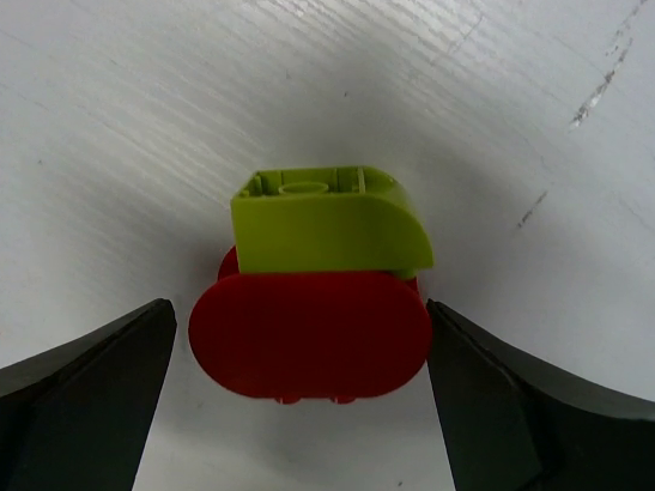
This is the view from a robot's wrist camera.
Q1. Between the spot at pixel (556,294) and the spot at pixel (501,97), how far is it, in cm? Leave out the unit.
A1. 6.4

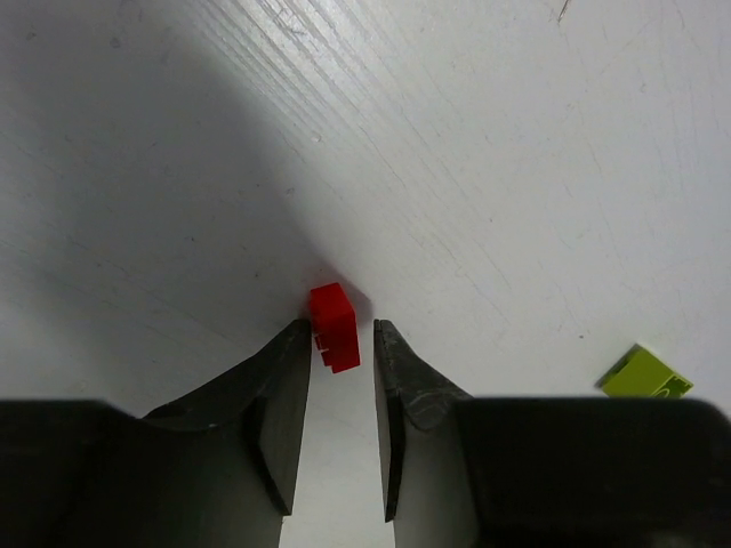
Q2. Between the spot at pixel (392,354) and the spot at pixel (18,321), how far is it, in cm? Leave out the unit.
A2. 9.8

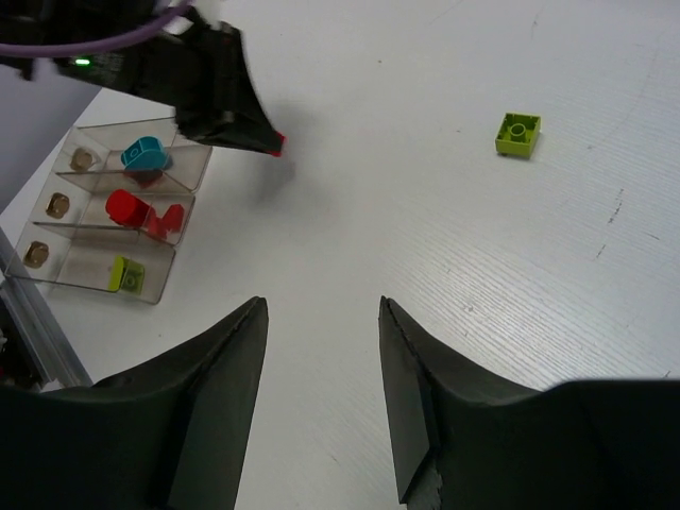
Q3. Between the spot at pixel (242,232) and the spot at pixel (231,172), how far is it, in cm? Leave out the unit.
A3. 9.6

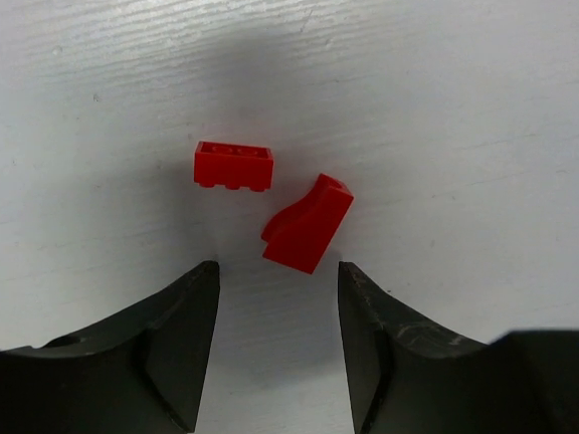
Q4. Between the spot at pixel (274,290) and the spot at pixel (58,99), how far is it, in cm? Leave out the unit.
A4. 10.0

